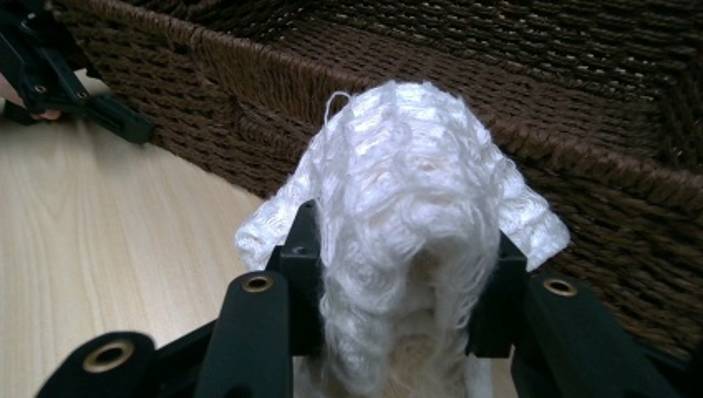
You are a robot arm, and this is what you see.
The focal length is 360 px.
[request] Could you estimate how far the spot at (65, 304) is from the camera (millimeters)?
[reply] 207 mm
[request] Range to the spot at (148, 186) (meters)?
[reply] 0.268 m
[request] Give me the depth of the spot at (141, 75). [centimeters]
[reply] 22.9 cm
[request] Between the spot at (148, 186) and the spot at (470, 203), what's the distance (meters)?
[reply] 0.267 m
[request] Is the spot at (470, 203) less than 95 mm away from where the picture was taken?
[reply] yes
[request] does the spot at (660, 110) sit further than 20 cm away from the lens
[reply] yes
